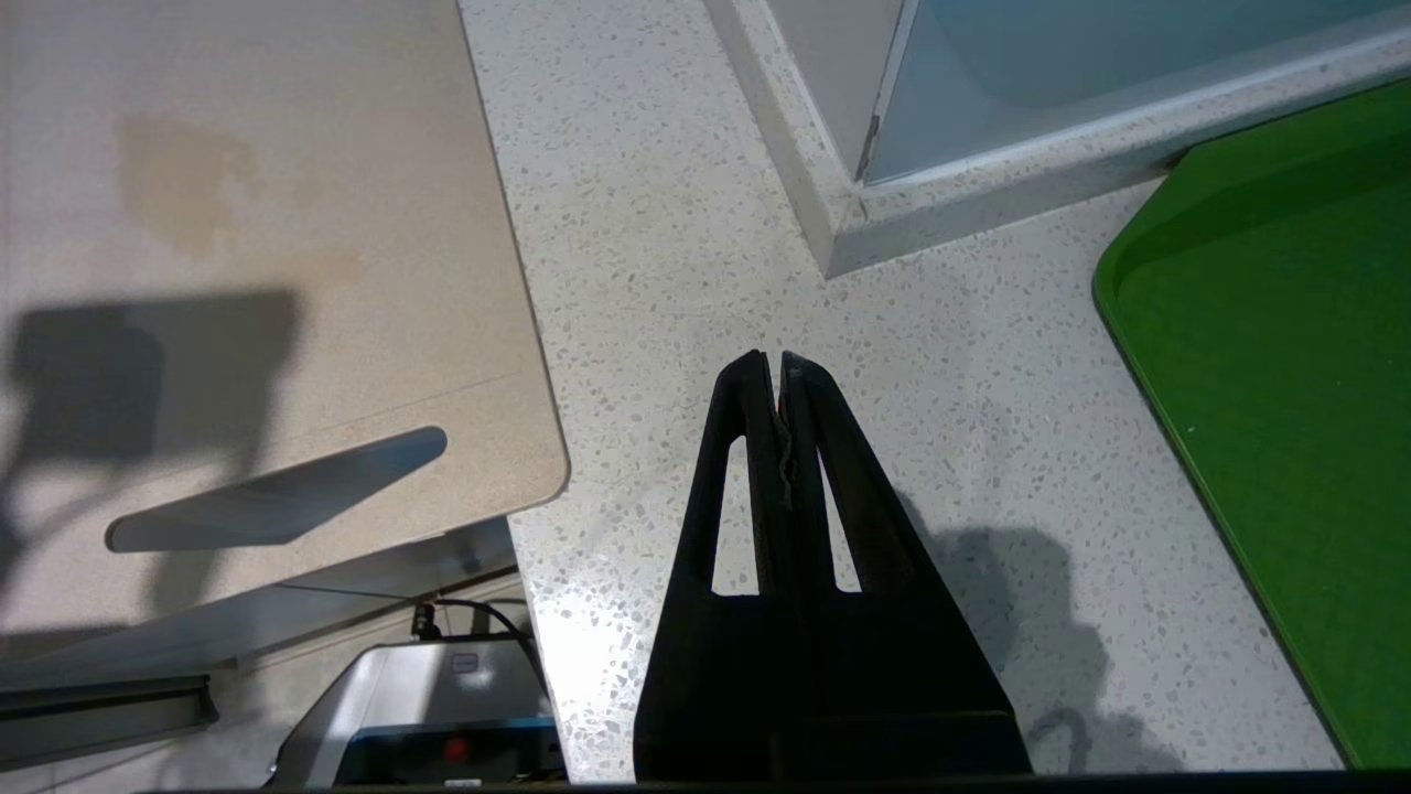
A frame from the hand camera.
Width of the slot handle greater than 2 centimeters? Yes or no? Yes
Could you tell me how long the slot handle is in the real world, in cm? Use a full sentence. At full length, the slot handle measures close to 13.9 centimeters.
